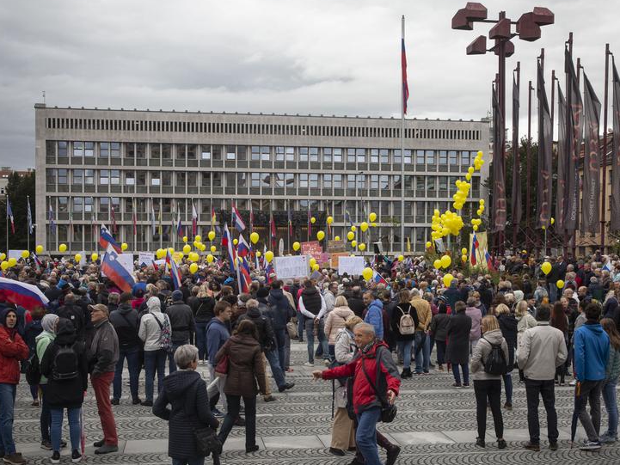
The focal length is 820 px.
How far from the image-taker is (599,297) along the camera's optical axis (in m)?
19.8

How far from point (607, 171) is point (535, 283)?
49.9m

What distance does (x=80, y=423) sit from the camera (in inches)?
367

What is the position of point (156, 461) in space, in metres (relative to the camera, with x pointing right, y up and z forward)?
(-1.74, -2.60, 9.39)

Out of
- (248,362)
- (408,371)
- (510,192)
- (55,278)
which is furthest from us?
(510,192)

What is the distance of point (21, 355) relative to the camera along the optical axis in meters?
9.60

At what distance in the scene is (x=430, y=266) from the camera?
115ft

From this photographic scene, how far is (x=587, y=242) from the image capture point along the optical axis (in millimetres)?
65213

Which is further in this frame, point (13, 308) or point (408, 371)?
point (408, 371)

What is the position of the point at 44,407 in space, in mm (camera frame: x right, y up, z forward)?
(-3100, -2054, 9793)

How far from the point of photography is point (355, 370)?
8455 mm

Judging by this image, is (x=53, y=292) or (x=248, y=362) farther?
(x=53, y=292)

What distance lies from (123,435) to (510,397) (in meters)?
5.60

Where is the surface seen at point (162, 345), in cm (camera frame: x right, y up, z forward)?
(-220, -169, 1247)

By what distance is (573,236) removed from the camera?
3492 cm

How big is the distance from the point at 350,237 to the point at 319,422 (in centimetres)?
2603

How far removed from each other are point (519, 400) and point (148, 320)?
603 cm

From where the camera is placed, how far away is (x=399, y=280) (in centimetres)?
2111

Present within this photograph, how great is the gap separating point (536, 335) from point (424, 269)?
2215 cm

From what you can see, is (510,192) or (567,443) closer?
(567,443)

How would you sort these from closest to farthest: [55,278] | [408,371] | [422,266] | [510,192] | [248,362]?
[248,362] < [408,371] < [55,278] < [422,266] < [510,192]

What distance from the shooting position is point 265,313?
47.8 feet

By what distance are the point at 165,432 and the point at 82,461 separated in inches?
62.7
